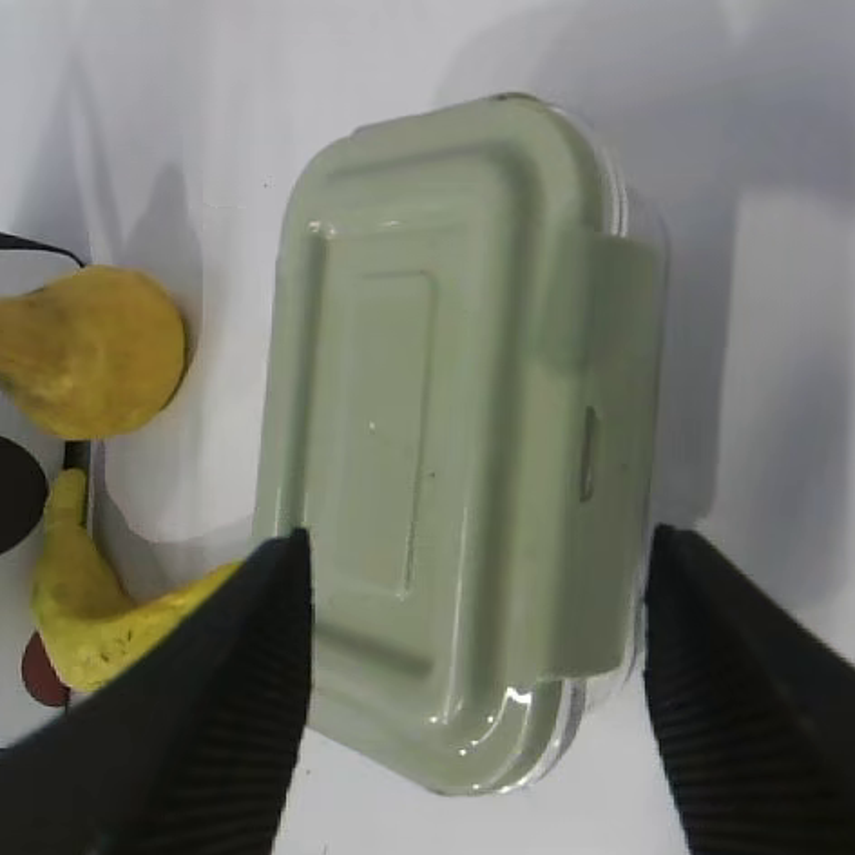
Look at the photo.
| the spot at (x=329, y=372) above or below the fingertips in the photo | above |
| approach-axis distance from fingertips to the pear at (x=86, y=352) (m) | 0.21 |
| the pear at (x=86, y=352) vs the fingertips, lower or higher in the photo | higher |
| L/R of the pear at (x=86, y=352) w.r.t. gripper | left |
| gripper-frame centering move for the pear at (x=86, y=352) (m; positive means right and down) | -0.14, 0.05 |
